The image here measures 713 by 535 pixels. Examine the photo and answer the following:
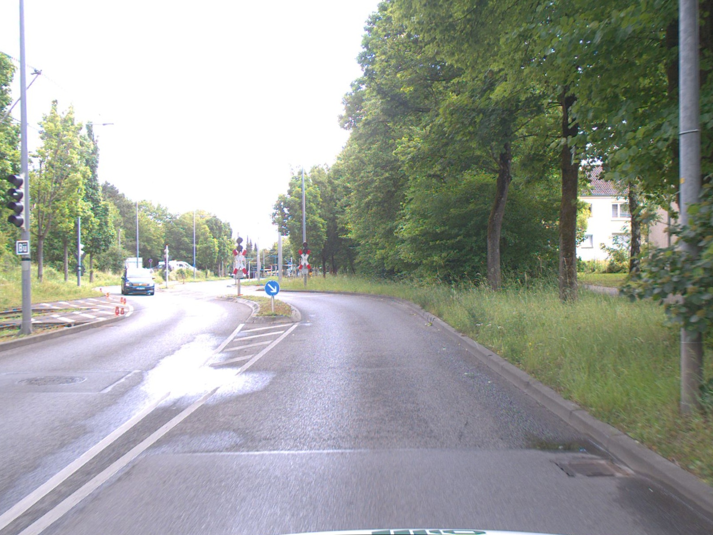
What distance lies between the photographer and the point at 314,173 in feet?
209

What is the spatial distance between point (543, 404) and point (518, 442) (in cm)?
174

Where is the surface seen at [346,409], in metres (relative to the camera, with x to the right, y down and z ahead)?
(-0.11, 1.42, 7.60)

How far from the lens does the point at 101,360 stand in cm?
1190

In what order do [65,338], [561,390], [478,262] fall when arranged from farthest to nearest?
[478,262] > [65,338] > [561,390]

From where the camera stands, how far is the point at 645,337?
9144mm

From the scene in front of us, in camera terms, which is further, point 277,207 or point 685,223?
point 277,207

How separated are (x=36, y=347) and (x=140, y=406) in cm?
760

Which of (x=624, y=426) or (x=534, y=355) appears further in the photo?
(x=534, y=355)

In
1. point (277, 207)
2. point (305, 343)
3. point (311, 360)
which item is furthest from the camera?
point (277, 207)

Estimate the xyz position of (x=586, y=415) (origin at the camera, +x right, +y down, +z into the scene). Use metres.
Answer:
(2.14, 1.31, 6.61)

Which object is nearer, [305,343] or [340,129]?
[305,343]

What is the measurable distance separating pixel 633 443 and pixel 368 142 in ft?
99.2

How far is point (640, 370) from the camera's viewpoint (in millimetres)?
7467

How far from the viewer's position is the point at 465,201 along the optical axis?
27.5 m

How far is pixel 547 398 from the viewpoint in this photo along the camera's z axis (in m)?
7.80

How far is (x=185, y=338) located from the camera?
50.3 ft

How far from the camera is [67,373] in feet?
33.8

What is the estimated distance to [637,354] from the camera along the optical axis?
8820 millimetres

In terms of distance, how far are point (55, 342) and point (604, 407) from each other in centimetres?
1201

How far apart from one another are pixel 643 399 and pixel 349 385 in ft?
12.2

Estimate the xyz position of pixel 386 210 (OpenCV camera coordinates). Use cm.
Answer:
(155, -278, 3678)

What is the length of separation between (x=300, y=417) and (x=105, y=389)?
3.10 metres
